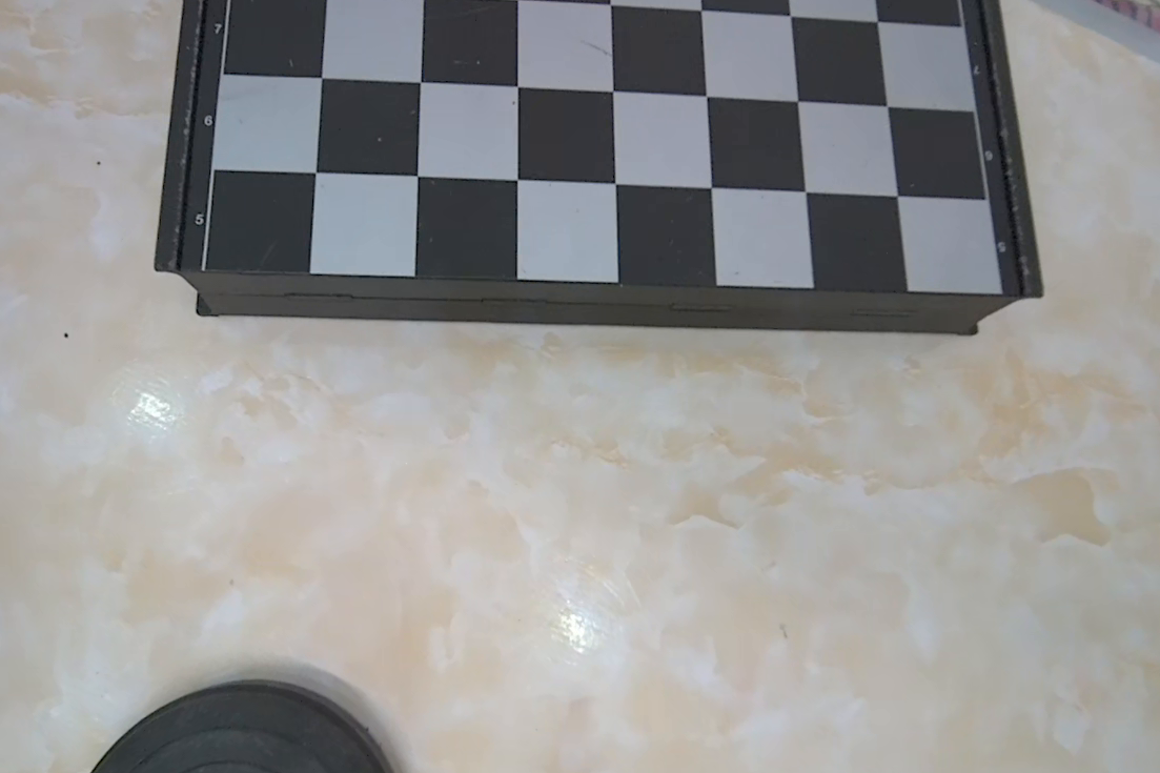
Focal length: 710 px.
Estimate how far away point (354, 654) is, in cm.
26.3
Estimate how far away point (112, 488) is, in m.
0.264
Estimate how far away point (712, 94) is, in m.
0.269
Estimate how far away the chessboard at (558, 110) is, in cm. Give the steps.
True size ≈ 31.6 cm
Endpoints: (178, 85), (1016, 142)
Apparent size = √((1016 - 178)² + (142 - 85)²) = 840 px
Depth = focal length · true size / apparent size = 710 · 31.6 / 840 = 26.7 cm
